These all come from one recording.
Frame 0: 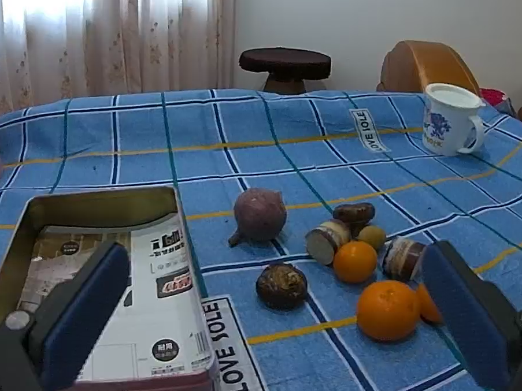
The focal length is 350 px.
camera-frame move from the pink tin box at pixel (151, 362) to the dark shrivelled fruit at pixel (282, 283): 3.5 inches right, 1.6 inches up and 2.3 inches forward
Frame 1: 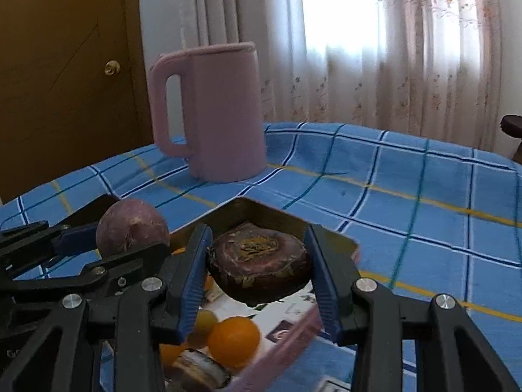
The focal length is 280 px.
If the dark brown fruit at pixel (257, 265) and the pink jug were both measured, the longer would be the pink jug.
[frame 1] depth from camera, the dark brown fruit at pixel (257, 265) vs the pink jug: closer
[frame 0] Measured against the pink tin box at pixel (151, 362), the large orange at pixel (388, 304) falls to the right in the image.
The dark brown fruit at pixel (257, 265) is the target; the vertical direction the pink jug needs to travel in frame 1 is down.
